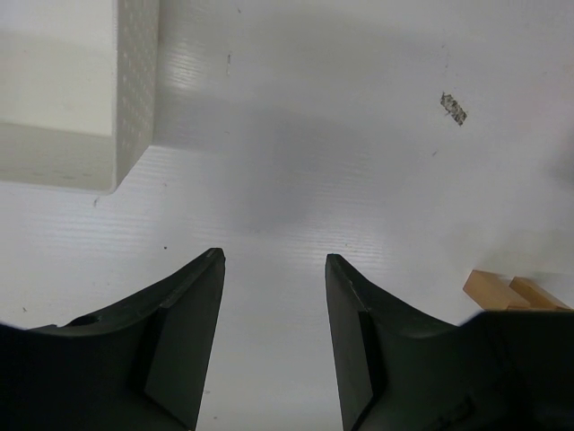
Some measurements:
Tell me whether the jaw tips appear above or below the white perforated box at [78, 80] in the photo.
below
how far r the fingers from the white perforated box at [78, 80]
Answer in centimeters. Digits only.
17.5
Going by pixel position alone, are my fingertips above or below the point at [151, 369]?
above
